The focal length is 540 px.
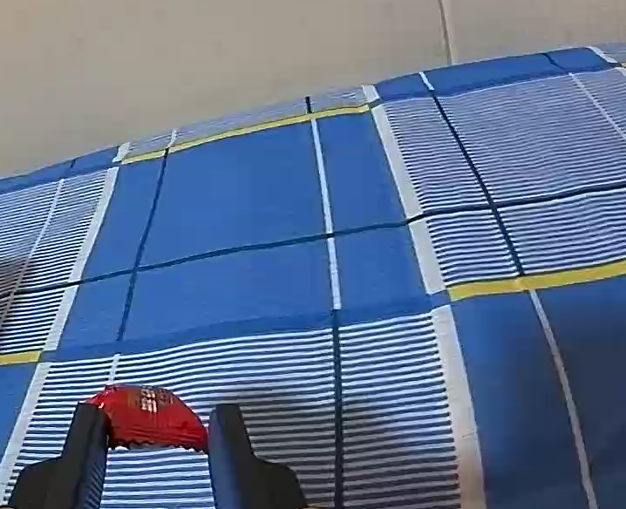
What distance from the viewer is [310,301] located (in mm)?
218

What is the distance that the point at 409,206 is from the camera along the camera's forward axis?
249mm

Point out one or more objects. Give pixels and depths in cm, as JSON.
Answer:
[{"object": "small red candy", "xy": [153, 412], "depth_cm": 11.5}, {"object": "blue plaid cloth", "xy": [561, 365], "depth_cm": 17.3}]

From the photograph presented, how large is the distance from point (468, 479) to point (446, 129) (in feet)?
0.64

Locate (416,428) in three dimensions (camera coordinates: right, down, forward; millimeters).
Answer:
(36, 55, 168)

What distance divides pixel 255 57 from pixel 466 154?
0.18m

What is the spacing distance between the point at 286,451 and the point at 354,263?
88 mm

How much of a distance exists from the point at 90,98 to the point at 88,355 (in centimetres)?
23.6

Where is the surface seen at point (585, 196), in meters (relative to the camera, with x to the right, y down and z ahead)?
(0.131, -0.027, 0.229)

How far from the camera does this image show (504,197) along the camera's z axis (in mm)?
240

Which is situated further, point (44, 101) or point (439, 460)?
point (44, 101)

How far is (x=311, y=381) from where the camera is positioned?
0.19 meters

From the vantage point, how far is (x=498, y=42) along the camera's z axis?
0.37 m

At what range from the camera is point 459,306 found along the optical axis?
0.659 ft

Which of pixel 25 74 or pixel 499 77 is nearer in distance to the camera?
pixel 499 77

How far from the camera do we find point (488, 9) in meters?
0.35

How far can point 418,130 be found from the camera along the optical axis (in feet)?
0.96

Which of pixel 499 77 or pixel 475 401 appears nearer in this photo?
pixel 475 401
